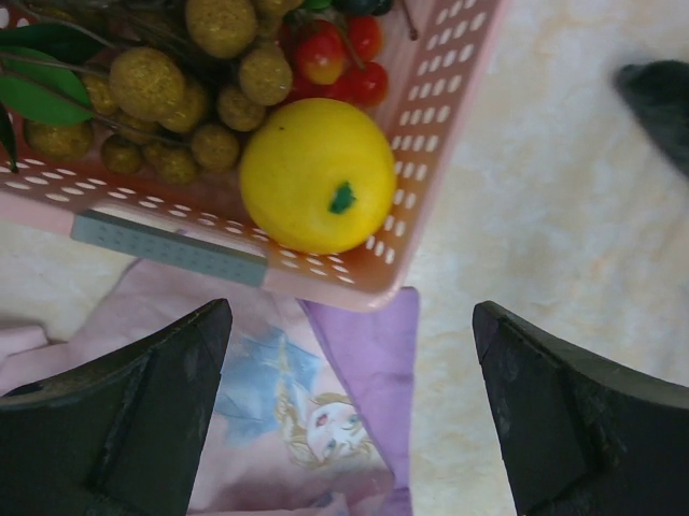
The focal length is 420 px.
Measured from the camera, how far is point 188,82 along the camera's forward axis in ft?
0.613

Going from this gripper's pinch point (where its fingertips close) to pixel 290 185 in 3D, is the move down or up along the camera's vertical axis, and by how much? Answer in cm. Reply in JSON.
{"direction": "up", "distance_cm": 5.2}

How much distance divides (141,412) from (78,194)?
0.462ft

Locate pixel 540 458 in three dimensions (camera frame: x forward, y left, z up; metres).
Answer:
(0.097, -0.045, -0.047)

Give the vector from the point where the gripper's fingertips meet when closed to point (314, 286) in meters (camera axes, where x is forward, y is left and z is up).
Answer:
(0.047, 0.017, 0.006)

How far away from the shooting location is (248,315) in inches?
10.39

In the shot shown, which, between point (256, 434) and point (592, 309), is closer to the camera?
point (256, 434)

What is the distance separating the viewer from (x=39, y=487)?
2.49 inches

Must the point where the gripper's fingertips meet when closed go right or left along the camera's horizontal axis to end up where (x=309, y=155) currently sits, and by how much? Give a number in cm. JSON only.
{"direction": "left", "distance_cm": 1.9}

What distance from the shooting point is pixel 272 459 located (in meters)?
0.297

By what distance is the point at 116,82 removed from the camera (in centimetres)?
15.7

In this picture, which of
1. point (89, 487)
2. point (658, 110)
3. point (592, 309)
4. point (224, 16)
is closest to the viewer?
point (89, 487)

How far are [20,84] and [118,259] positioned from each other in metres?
0.115

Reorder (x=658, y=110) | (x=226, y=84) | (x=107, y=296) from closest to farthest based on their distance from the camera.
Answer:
(x=226, y=84) < (x=107, y=296) < (x=658, y=110)

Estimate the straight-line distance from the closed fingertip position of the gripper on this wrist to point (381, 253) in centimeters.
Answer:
8.2

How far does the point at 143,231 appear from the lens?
6.87 inches

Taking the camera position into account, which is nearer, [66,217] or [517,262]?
[66,217]

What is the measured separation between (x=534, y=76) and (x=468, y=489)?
0.334 m

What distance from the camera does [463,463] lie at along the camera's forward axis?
0.352 metres

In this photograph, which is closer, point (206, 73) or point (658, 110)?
point (206, 73)

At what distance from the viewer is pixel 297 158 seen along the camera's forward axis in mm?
187

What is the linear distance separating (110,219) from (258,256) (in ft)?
0.209

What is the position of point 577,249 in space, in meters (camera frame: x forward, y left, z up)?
(0.325, -0.177, 0.007)

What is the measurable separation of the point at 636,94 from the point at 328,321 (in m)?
0.260

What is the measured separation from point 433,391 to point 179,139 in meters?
0.253

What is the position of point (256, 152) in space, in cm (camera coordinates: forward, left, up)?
(19.5, 4.3, 5.0)

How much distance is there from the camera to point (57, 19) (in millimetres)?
156
